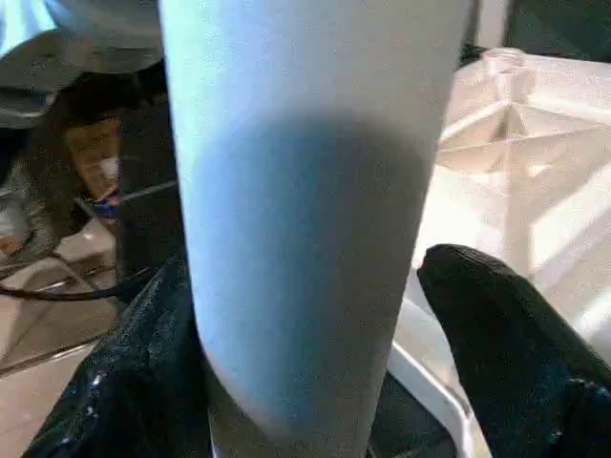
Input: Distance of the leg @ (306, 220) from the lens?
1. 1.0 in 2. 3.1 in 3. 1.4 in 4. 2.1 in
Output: 4
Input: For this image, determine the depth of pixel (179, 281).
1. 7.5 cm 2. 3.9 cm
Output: 1
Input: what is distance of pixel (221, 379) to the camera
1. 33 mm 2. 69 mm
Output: 2
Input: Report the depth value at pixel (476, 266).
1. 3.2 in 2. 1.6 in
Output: 1
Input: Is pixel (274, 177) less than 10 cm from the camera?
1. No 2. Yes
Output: 2
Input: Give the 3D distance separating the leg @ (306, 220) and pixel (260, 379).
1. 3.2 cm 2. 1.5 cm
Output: 1
